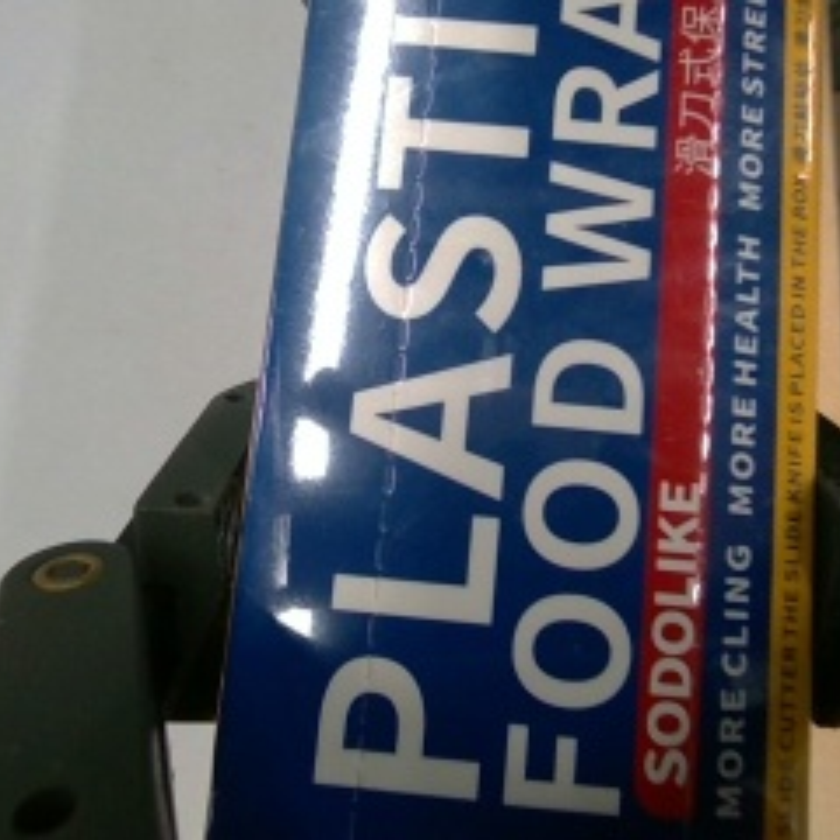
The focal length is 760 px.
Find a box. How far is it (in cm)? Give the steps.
Location: (519, 635)
Edges: (259, 414), (812, 426)
Apparent size = √((812 − 259)² + (426 − 414)²) = 553 px
Real size ≈ 5.6 cm
Distance = focal length × real size ÷ apparent size = 760 × 5.6 ÷ 553 = 7.7 cm
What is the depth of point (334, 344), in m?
0.079
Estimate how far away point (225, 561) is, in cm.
7.6
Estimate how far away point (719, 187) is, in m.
0.080
